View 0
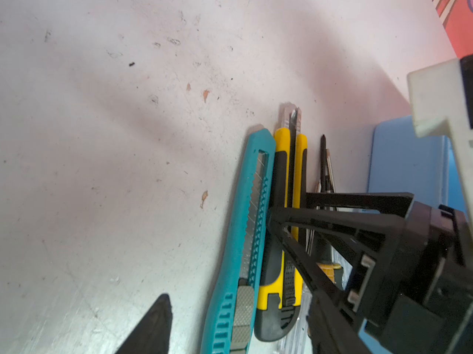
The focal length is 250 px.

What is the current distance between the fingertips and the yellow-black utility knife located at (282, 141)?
About 11.8 cm
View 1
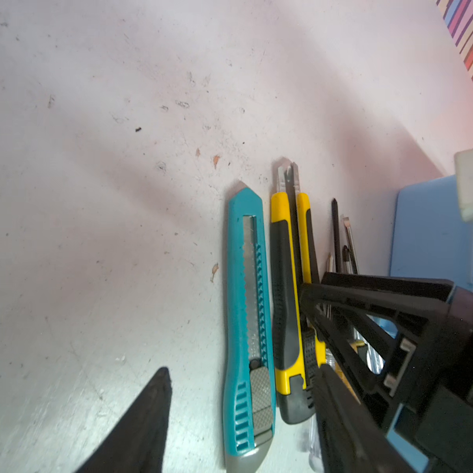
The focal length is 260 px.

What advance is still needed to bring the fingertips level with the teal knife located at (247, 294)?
About 7.1 cm
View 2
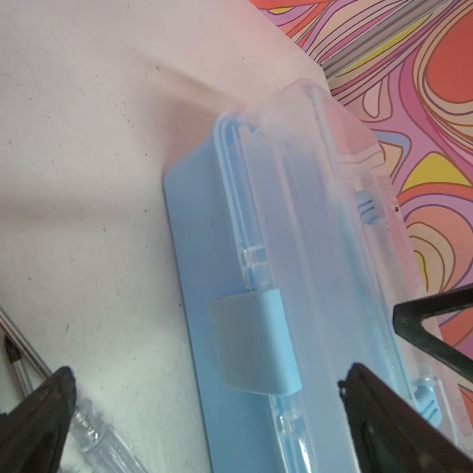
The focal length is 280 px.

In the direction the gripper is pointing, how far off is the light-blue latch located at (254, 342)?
About 4.5 cm
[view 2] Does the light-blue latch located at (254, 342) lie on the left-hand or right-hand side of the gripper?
Right
